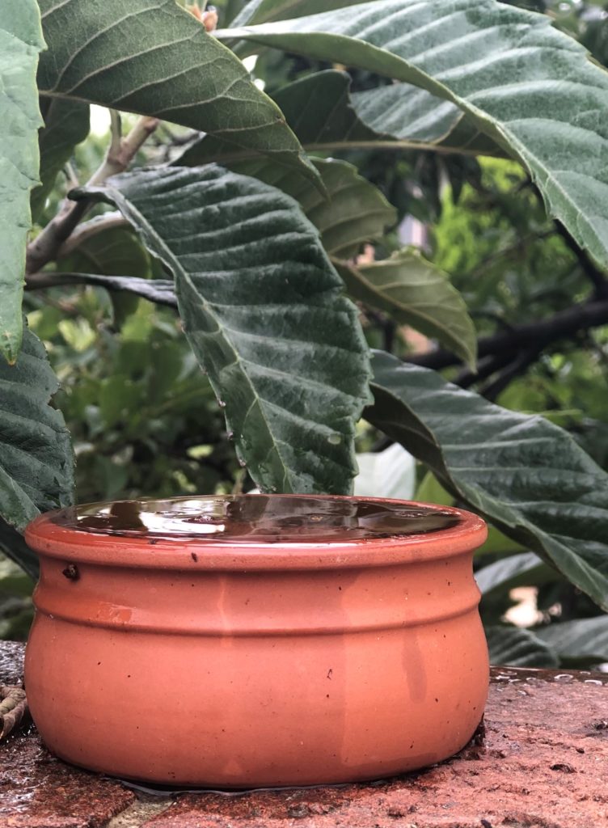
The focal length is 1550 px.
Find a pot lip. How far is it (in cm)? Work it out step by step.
Pixel: (257, 551)
Edges: (35, 548), (482, 542)
Size in pixels = sqrt((482 - 35)^2 + (548 - 542)^2) = 447 px
Real size: about 12.7 cm
Depth = focal length * real size / size in pixels = 1550 * 12.7 / 447 = 44.0 cm
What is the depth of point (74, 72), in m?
0.548
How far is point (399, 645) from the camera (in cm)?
44.7
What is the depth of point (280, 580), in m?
0.436
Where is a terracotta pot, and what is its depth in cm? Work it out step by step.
Pixel: (258, 637)
Edges: (29, 641), (483, 637)
Size in pixels = sqrt((483 - 29)^2 + (641 - 637)^2) = 454 px
Real size: about 12.9 cm
Depth = focal length * real size / size in pixels = 1550 * 12.9 / 454 = 44.0 cm
